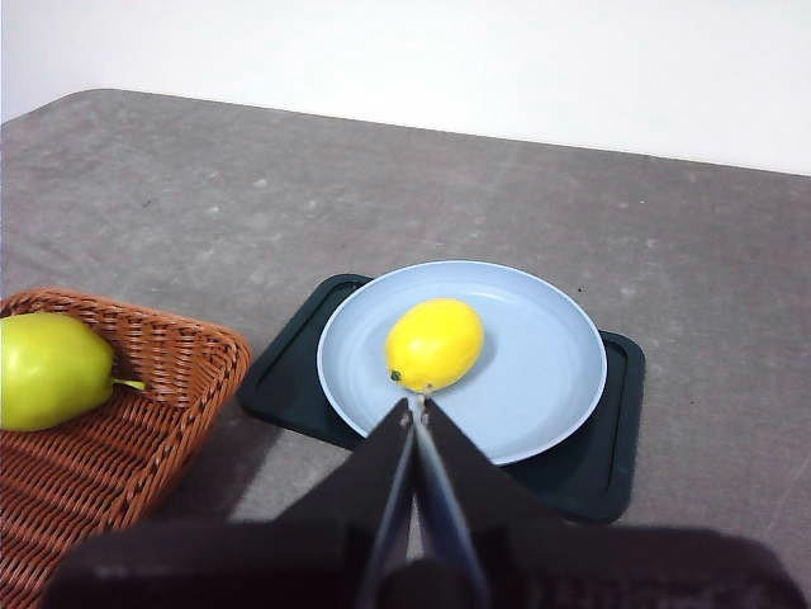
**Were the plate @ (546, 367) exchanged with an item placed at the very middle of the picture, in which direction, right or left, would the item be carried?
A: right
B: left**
A

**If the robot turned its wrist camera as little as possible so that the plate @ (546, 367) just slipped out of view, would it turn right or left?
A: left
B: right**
A

